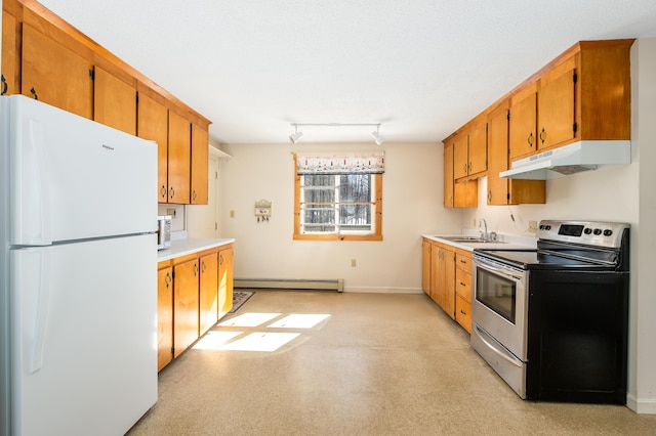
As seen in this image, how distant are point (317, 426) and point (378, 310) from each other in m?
2.22

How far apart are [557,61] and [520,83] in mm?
403

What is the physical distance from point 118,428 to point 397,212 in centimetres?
403

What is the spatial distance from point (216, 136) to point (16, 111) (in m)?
3.52

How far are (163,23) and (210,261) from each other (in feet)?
6.58

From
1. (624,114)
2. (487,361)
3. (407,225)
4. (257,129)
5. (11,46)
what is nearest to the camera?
(11,46)

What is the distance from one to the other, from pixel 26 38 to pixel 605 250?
3.55 m

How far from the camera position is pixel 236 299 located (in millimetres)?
4285

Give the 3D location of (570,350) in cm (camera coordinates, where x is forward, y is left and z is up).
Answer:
(204, -157, -86)

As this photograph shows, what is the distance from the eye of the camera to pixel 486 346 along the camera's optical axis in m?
2.56

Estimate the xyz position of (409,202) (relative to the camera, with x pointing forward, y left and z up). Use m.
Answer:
(4.82, -1.24, 0.24)

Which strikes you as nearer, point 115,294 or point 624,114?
point 115,294

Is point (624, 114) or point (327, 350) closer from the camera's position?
point (624, 114)

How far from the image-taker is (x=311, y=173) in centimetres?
486

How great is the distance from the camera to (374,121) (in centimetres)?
367

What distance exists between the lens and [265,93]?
2.86 metres

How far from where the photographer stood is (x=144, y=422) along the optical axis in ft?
6.06

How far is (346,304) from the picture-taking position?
4176mm

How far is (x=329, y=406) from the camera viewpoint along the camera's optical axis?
6.55 feet

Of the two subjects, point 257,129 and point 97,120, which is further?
point 257,129

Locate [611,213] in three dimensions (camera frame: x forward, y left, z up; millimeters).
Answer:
(2117, -1900, 31)

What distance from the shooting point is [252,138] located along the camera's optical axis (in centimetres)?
461

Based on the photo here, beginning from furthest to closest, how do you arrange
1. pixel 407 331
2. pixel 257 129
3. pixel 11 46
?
pixel 257 129, pixel 407 331, pixel 11 46
